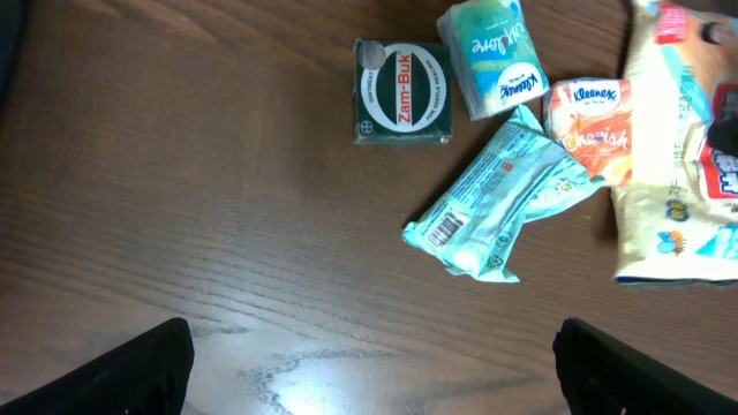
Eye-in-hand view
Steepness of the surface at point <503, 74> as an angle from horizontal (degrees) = 5
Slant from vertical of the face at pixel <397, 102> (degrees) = 88
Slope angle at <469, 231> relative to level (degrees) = 25
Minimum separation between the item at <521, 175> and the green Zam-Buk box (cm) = 2
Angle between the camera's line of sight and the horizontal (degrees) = 83
